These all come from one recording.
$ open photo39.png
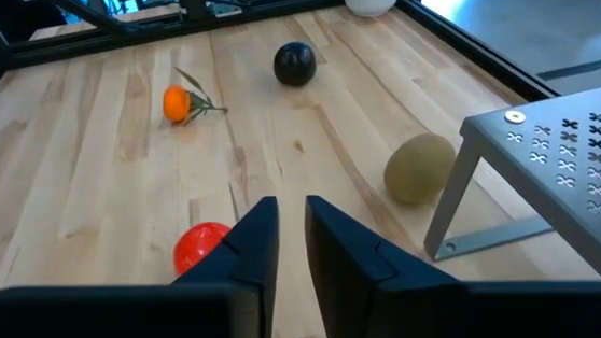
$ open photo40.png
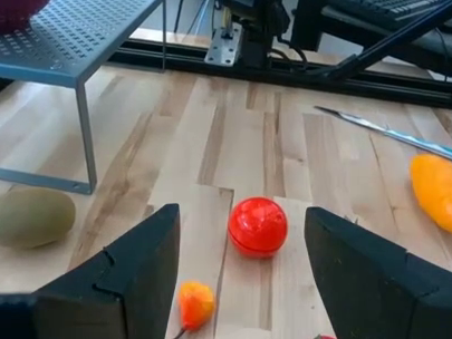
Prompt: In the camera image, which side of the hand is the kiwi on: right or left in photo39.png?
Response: right

